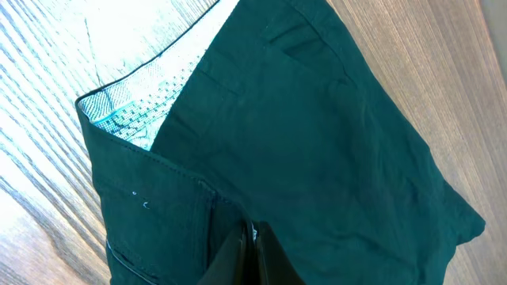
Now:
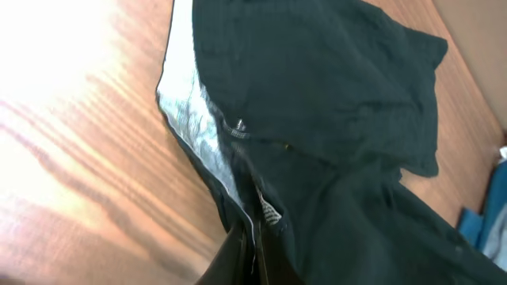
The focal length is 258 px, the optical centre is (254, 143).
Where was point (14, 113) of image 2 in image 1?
[40, 189]
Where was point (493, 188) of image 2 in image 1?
out of view
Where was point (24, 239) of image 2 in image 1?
out of view
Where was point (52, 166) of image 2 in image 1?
[64, 250]
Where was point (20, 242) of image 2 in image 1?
out of view
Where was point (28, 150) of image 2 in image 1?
[43, 230]
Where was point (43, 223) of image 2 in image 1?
out of view
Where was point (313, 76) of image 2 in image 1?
[364, 179]
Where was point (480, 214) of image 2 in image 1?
out of view
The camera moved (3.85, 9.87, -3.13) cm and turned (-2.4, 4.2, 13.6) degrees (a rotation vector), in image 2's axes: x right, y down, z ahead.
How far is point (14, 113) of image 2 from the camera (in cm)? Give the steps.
Match in image 1: (40, 189)
Lens distortion: small
Corrected for the turn = (40, 189) rotated by (2.4, -4.2, -13.6) degrees = (26, 234)
Shift in y = 234 - 113 = 121 px
Pixels from centre = 234 - 143 = 91 px
Depth = (focal length · move down - pixels from centre · move ahead) / shift = (258 · 9.87 - 91 · (-3.13)) / 121 = (2546.46 - (-284.83)) / 121 = 2831.29 / 121 = 23.4 cm
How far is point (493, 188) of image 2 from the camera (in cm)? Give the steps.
Match in image 1: out of view, so can't triangulate
Depth ≈ 62.2 cm
